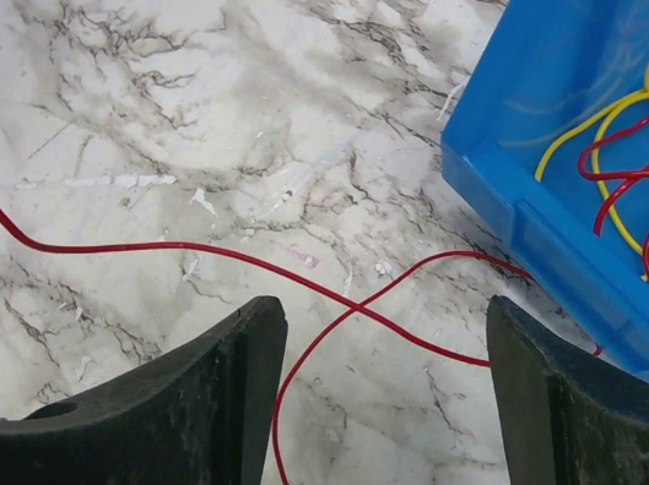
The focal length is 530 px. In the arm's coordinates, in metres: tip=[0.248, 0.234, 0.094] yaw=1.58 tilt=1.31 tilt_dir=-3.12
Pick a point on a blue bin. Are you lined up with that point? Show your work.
Blue bin: at (590, 274)
Going straight down, the gripper lands at: (403, 367)
Offset right in the image ~ 0.067 m
Offset up in the image ~ 0.018 m
Image right, in the arm's axes = (cos(yaw), sin(yaw)) = (cos(1.58), sin(1.58)) = (-0.009, 1.000)
Image up, in the arm's axes = (-sin(yaw), cos(yaw)) = (-1.000, -0.009)
Move = offset right * image right + offset up * image up = 0.067 * (-0.009, 1.000) + 0.018 * (-1.000, -0.009) = (-0.019, 0.067) m
Target = tip + move = (0.248, 0.234) + (-0.019, 0.067) = (0.229, 0.301) m
Distance to move = sqrt((-0.019)**2 + 0.067**2) = 0.070 m
Lined up (within 0.02 m)? 0.070 >= 0.02, so no
